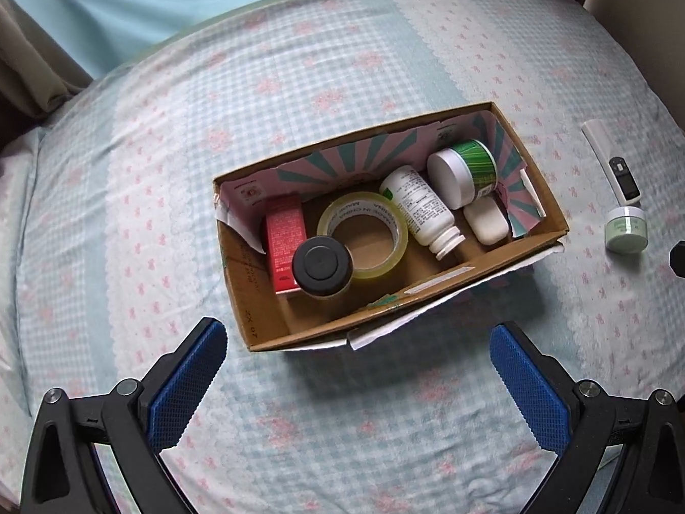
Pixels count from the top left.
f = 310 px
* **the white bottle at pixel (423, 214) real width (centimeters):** 4.5
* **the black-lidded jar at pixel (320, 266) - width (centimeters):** 5.3
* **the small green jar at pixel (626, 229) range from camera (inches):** 11.9
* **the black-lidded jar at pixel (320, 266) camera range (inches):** 10.4
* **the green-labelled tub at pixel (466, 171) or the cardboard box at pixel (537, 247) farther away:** green-labelled tub
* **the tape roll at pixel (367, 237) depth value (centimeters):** 36.6
